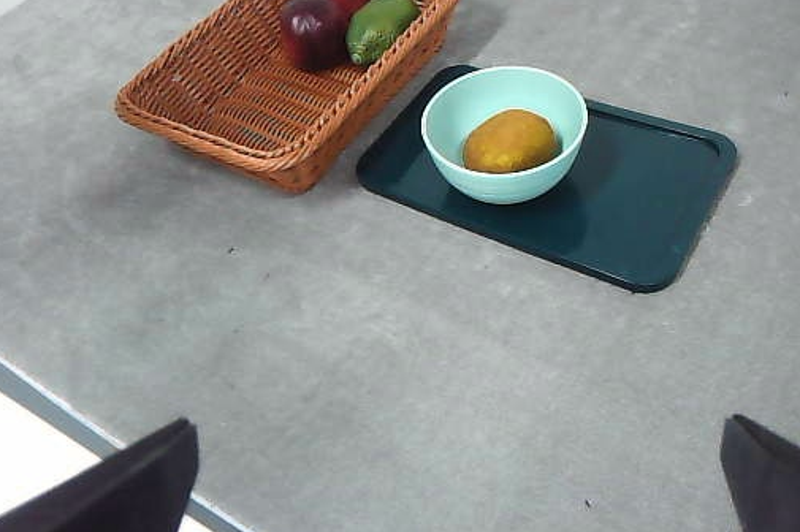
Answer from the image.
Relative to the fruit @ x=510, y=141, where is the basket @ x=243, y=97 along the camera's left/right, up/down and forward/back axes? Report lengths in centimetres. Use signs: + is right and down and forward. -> -23.3, -6.3, 13.1
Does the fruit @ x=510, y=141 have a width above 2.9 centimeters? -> yep
